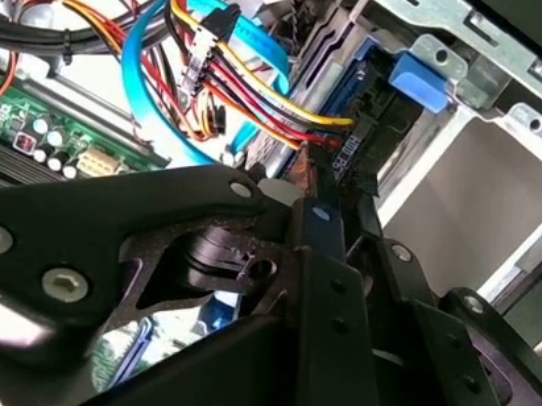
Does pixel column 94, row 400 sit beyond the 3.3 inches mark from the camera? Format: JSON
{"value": false}
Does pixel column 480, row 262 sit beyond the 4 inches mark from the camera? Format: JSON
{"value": true}
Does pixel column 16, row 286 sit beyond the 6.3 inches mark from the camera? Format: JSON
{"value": false}
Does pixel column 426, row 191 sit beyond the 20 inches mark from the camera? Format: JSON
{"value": false}
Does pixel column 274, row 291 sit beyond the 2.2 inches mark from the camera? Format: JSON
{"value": true}
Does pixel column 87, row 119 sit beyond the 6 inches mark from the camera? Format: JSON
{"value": true}
